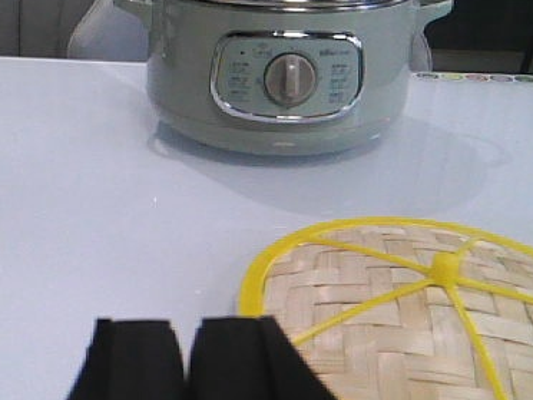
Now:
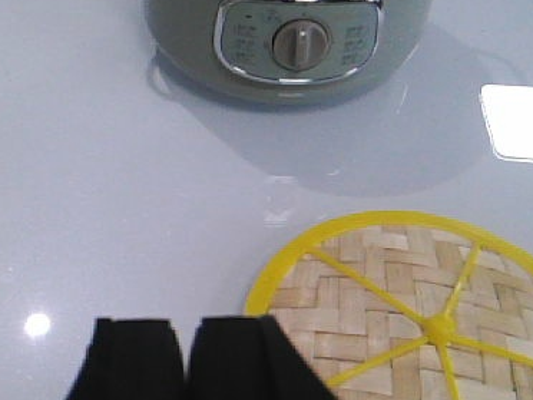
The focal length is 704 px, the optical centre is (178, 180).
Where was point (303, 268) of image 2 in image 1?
[300, 250]
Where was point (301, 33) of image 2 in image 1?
[290, 66]
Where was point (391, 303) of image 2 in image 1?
[393, 261]
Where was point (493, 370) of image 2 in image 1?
[506, 307]
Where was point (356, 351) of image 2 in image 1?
[358, 295]
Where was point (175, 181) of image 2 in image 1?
[172, 207]
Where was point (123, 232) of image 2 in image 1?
[119, 240]
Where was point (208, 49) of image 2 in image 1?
[205, 93]
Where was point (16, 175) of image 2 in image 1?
[15, 202]
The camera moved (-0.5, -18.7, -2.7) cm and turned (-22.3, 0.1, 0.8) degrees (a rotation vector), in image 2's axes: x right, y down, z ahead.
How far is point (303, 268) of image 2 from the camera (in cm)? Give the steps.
Match in image 1: (300, 250)
Lens distortion: small
Without the rotation = (300, 250) rotated by (22.3, -0.1, -0.8) degrees = (302, -32)
Disparity in y = -32 − 268 = -300 px
Pixels from centre = -32 − 180 = -212 px
Depth = (focal length × move down − pixels from centre × move ahead) / disparity = (704 × (-18.7) − (-212) × (-2.7)) / (-300) = (-13164.8 − 572.4) / (-300) = -13737.2 / (-300) = 45.8 cm
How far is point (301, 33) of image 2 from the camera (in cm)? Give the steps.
Match in image 1: (290, 66)
Lens distortion: small
Without the rotation = (290, 66) rotated by (22.3, -0.1, -0.8) degrees = (302, -253)
Disparity in y = -253 − 33 = -286 px
Pixels from centre = -253 − 180 = -433 px
Depth = (focal length × move down − pixels from centre × move ahead) / disparity = (704 × (-18.7) − (-433) × (-2.7)) / (-286) = (-13164.8 − 1169.1) / (-286) = -14333.9 / (-286) = 50.1 cm
